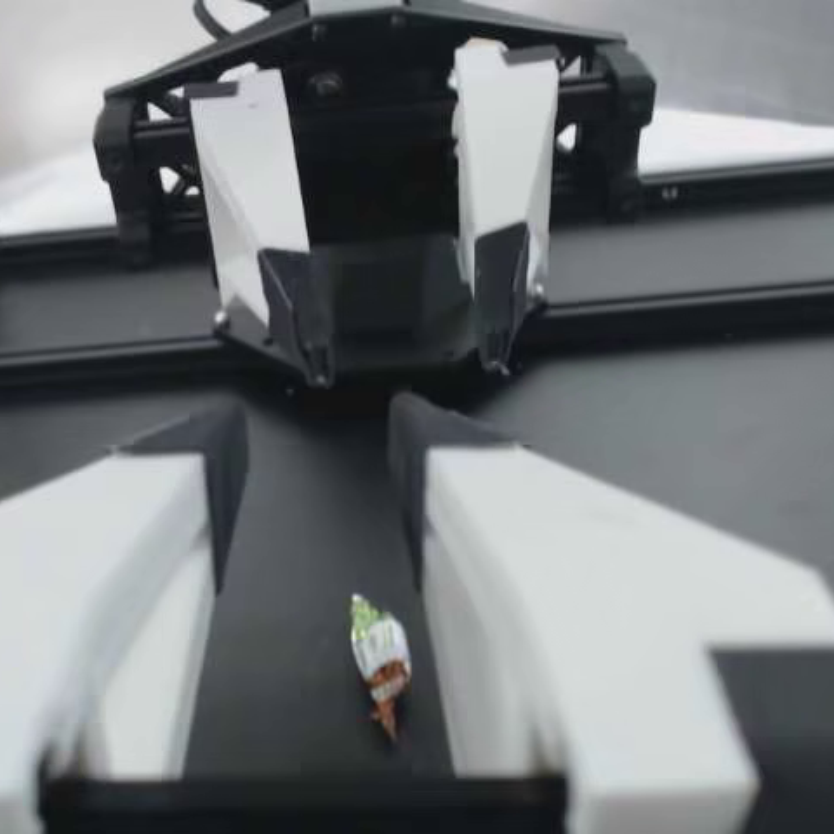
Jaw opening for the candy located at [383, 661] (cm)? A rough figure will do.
Roughly 2 centimetres.
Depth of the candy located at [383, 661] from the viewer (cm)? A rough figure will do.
Roughly 45 centimetres.
